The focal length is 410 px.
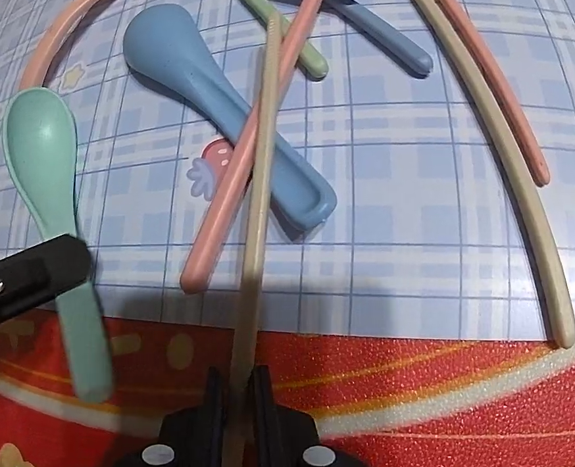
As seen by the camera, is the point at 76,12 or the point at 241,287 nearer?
the point at 241,287

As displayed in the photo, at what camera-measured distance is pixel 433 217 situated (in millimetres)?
122

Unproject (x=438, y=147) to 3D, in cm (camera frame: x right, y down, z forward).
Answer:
(5.1, -2.9, 12.7)

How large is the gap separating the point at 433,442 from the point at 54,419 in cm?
15.4

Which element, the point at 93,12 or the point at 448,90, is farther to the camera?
the point at 93,12

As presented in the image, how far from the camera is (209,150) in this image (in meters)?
0.150

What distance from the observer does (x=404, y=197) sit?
0.126 m

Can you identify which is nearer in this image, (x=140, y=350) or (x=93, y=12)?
(x=140, y=350)

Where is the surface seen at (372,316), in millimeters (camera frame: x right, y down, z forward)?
(26, 25, 121)

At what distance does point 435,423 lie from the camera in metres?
0.108

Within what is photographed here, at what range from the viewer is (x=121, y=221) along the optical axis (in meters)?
0.154

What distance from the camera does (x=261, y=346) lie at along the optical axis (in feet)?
0.418

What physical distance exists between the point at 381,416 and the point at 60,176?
0.526 ft

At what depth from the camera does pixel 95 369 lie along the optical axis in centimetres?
12.8

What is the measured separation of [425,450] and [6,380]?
190 mm

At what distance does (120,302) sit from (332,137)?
0.100 m

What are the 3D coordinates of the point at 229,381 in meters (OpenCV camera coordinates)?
(-0.017, 0.046, 0.119)

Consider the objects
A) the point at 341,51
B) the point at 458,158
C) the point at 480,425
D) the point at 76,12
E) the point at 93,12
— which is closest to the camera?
the point at 480,425

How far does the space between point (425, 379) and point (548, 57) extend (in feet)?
0.419

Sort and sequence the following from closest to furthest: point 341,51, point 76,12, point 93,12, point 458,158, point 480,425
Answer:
point 480,425
point 458,158
point 341,51
point 76,12
point 93,12

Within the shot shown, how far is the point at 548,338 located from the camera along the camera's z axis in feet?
0.341

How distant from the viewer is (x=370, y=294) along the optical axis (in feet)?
0.402

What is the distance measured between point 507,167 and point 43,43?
0.227 meters
